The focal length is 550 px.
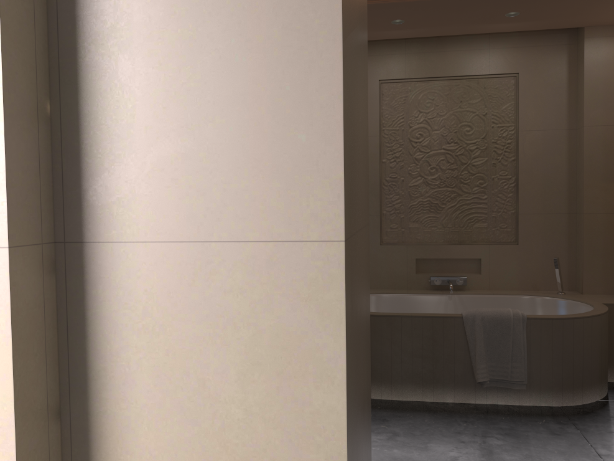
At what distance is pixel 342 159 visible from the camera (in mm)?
828

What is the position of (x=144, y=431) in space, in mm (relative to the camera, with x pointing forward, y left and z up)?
(899, 264, -327)

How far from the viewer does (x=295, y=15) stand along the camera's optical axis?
0.83 m

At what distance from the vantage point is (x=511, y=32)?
424 cm

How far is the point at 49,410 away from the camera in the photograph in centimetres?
89

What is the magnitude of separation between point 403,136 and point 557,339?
195 cm

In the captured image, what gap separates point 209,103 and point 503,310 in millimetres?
2895

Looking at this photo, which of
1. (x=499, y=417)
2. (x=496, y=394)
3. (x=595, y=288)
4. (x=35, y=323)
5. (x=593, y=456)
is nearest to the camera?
(x=35, y=323)

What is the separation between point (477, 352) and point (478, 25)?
2314 millimetres

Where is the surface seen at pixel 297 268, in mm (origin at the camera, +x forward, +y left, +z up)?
(847, 14, -58)

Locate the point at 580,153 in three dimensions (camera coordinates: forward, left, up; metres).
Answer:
(4.14, -2.05, 0.58)

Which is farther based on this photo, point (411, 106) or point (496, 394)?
point (411, 106)

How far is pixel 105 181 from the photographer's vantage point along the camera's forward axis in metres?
0.89

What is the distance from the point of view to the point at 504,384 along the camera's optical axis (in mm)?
3312

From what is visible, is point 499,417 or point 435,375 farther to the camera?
point 435,375

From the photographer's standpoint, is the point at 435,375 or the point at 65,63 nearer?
the point at 65,63

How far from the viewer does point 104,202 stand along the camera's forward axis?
0.89m

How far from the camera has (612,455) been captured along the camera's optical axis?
2.66 meters

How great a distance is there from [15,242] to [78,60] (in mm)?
306

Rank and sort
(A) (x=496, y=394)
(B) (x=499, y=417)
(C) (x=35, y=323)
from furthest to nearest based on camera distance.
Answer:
(A) (x=496, y=394), (B) (x=499, y=417), (C) (x=35, y=323)

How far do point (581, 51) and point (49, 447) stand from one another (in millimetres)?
4366

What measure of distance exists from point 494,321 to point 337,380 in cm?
269

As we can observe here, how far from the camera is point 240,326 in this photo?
0.87m
